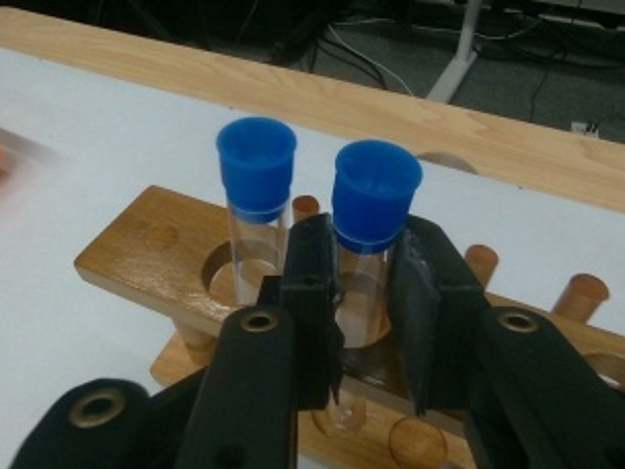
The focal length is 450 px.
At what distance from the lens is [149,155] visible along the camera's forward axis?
0.955 feet

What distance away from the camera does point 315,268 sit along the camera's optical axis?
0.254 ft

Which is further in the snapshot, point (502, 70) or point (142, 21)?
point (502, 70)

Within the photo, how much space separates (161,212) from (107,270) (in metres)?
0.023

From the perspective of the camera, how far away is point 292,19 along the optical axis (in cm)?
153.3

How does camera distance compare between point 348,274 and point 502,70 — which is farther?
point 502,70

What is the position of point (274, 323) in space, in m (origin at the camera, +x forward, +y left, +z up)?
(0.068, 0.006, -0.014)

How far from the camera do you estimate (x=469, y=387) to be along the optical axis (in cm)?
7.3

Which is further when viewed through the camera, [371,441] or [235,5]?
[235,5]

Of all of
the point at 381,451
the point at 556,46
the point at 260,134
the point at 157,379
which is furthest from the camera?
the point at 556,46

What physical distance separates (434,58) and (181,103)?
151.2cm

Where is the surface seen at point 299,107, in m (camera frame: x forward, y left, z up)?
(0.356, 0.011, 0.101)

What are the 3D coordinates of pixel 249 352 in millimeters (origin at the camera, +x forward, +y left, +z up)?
(62, 9, -16)

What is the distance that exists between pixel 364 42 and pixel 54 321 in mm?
1740

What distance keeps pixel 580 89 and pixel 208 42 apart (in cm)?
122.0

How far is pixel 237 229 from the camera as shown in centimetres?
8.9

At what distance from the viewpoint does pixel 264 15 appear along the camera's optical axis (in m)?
1.433

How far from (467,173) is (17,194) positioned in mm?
273

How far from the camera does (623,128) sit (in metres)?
1.304

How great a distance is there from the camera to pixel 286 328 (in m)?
0.067

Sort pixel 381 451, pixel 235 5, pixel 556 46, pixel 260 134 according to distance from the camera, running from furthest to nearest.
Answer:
1. pixel 556 46
2. pixel 235 5
3. pixel 381 451
4. pixel 260 134

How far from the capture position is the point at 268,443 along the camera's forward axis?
4.8 cm

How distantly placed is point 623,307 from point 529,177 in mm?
113
